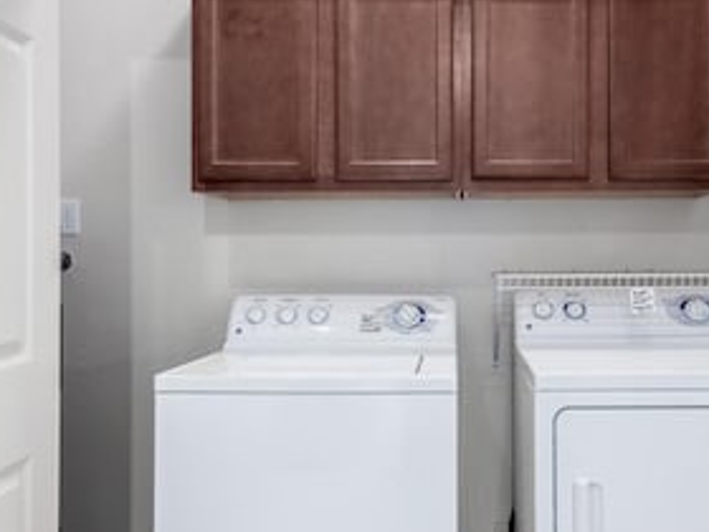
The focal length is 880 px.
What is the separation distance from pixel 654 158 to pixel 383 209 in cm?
86

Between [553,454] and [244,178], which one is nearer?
[553,454]

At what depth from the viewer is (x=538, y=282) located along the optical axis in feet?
8.93

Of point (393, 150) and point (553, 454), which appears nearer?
point (553, 454)

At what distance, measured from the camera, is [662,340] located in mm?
2490

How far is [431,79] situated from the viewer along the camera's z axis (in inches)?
98.1

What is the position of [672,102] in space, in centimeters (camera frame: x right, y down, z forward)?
(91, -46, 242)

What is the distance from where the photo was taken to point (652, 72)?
2.42 metres

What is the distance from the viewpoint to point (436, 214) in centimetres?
280

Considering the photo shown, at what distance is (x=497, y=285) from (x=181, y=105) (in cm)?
117

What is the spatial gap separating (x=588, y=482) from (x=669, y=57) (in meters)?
1.26

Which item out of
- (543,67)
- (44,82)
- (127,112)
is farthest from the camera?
(127,112)

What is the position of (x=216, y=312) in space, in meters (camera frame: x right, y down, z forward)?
(-0.43, 0.15, 2.89)

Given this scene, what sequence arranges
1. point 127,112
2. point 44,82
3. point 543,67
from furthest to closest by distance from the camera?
point 127,112
point 543,67
point 44,82

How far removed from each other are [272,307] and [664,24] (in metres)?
1.39

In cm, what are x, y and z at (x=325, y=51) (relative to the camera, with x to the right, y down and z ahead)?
(-7, -60, 250)

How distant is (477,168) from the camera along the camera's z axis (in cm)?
249

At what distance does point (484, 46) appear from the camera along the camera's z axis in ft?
8.10

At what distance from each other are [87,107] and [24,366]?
1506 mm

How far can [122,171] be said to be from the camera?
291 cm

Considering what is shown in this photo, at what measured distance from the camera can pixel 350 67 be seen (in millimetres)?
2503

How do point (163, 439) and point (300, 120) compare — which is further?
point (300, 120)

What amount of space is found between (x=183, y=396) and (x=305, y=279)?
97cm
